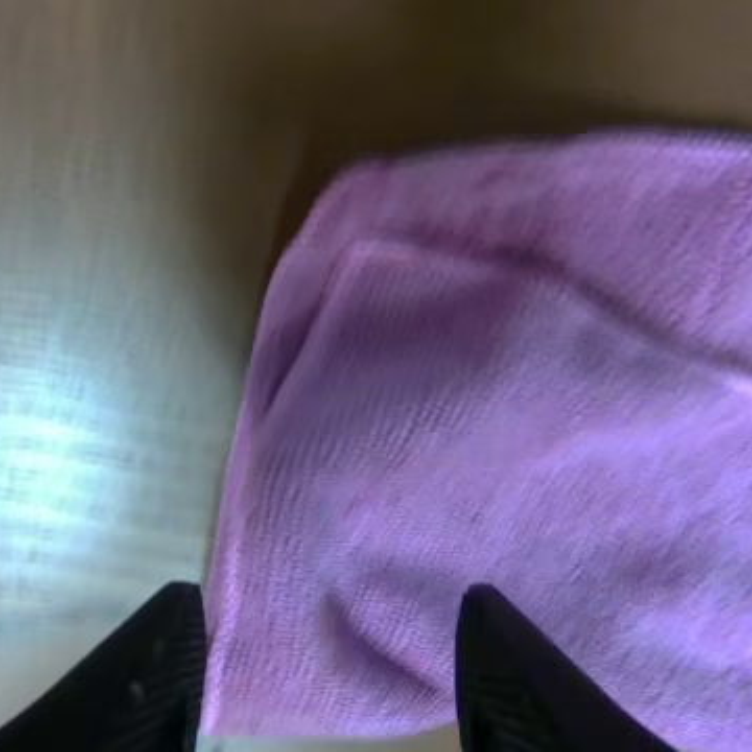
<question>As viewed from the wrist camera, by how much is the purple cloth seen at (x=619, y=385) above or below the gripper's line in cm?</question>
<answer>up: 0.3 cm</answer>
<question>How far does the TCP still need to travel forward to reach the level of the purple cloth seen at (x=619, y=385)?
(A) 3.9 cm
(B) 6.6 cm
(C) 11.2 cm</question>
<answer>B</answer>
<question>Must the jaws be moved left so they line up with the purple cloth seen at (x=619, y=385)?
(A) Yes
(B) No</question>
<answer>B</answer>
